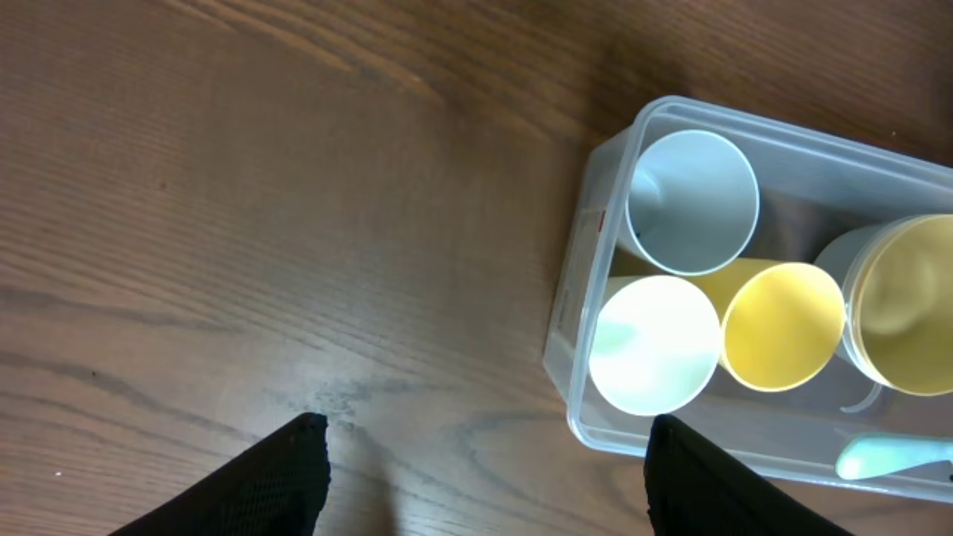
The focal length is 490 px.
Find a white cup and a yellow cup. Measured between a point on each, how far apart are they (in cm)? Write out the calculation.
White cup: pixel (657, 341), depth: about 26.5 cm
Yellow cup: pixel (776, 298), depth: about 28.0 cm
Gap across the image: about 7.9 cm
Depth gap = 28.0 - 26.5 = 1.5 cm
Straight-line distance = sqrt(gap across the image^2 + depth gap^2) = sqrt(7.9^2 + 1.5^2) = 8.0 cm
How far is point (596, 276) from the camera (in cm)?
24.5
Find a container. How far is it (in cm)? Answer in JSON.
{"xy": [839, 185], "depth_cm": 31.1}
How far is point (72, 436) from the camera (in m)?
0.306
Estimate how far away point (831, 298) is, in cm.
26.9
